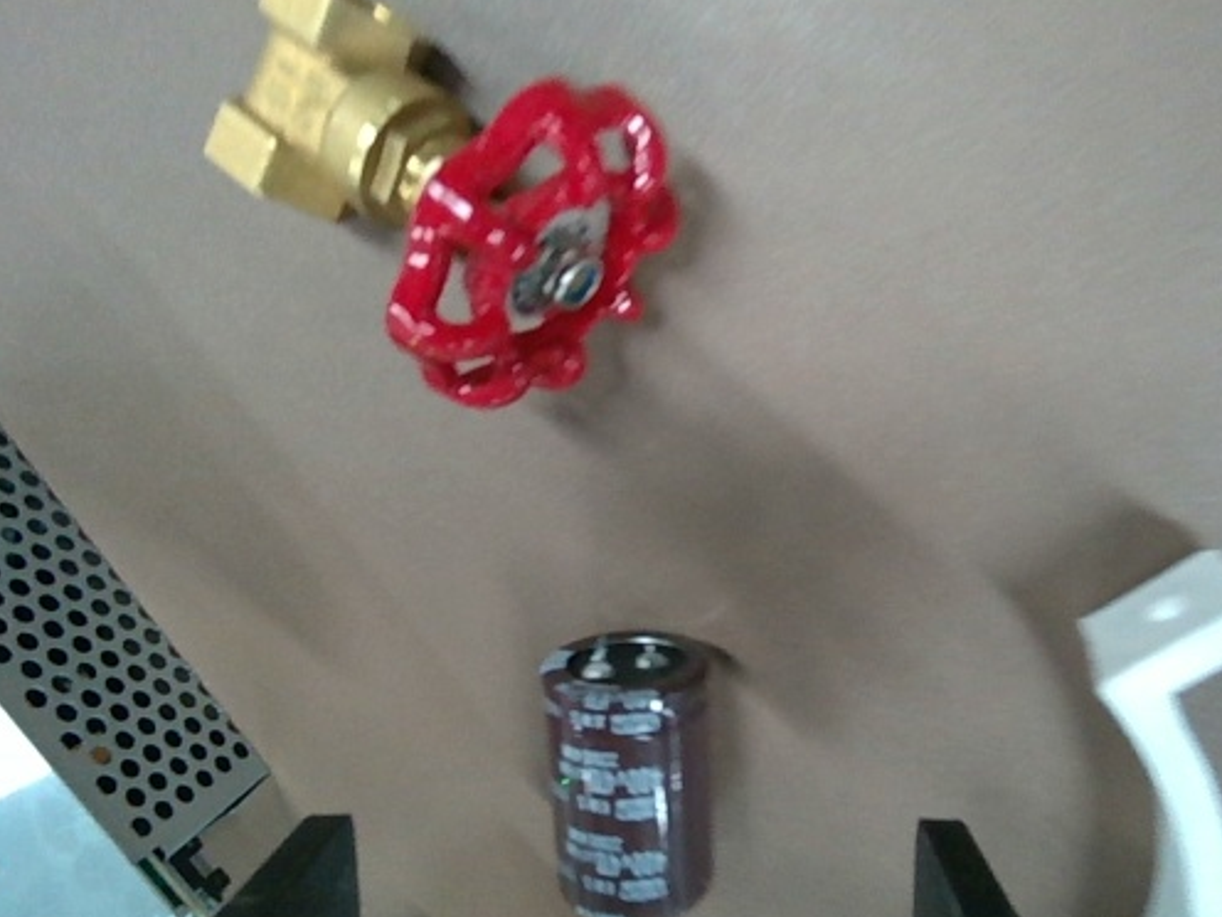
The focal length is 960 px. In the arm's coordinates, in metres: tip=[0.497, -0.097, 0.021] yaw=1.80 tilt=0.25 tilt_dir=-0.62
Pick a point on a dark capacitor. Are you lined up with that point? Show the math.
Dark capacitor: pixel (629, 772)
Where the gripper would land: (638, 863)
Error right in the picture ≈ -0.001 m
Error up in the picture ≈ 0.018 m
Picture right, in the arm's axes = (cos(yaw), sin(yaw)) = (cos(1.80), sin(1.80)) = (-0.227, 0.974)
Picture up, in the arm's axes = (-sin(yaw), cos(yaw)) = (-0.974, -0.227)
Move = error right * picture right + error up * picture up = -0.001 * (-0.227, 0.974) + 0.018 * (-0.974, -0.227) = (-0.017, -0.005) m
Target = tip + move = (0.497, -0.097) + (-0.017, -0.005) = (0.480, -0.102) m
Distance to move = sqrt((-0.017)^2 + (-0.005)^2) = 0.018 m
Lined up (within 0.02 m)? 0.018 < 0.02, so yes
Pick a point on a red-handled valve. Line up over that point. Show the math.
Red-handled valve: pixel (526, 245)
Where the gripper would land: (638, 863)
Error right in the picture ≈ -0.007 m
Error up in the picture ≈ 0.104 m
Picture right, in the arm's axes = (cos(yaw), sin(yaw)) = (cos(1.80), sin(1.80)) = (-0.227, 0.974)
Picture up, in the arm's axes = (-sin(yaw), cos(yaw)) = (-0.974, -0.227)
Move = error right * picture right + error up * picture up = -0.007 * (-0.227, 0.974) + 0.104 * (-0.974, -0.227) = (-0.100, -0.030) m
Target = tip + move = (0.497, -0.097) + (-0.100, -0.030) = (0.397, -0.127) m
Distance to move = sqrt((-0.100)^2 + (-0.030)^2) = 0.104 m
Lined up to begin with (within 0.02 m)? 0.104 >= 0.02, so no
